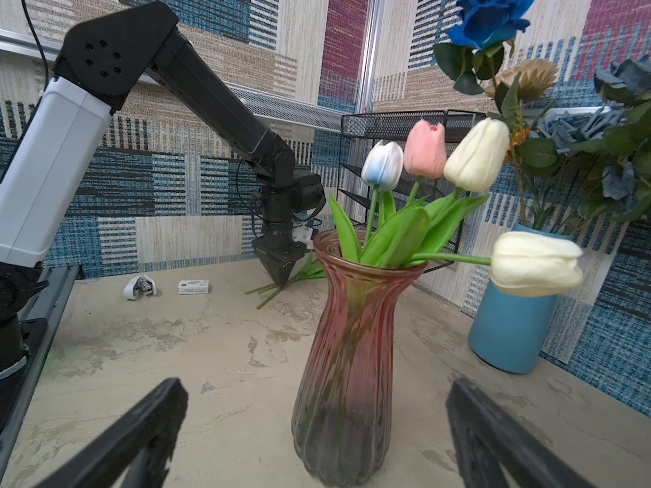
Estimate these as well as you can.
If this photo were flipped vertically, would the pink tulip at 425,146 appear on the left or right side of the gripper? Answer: right
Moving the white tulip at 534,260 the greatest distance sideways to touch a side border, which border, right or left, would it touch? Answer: left
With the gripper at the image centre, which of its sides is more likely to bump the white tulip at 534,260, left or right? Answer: right
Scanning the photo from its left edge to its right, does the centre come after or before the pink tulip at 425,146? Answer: before
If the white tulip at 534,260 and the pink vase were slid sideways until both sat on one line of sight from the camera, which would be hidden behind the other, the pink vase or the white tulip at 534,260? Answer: the pink vase
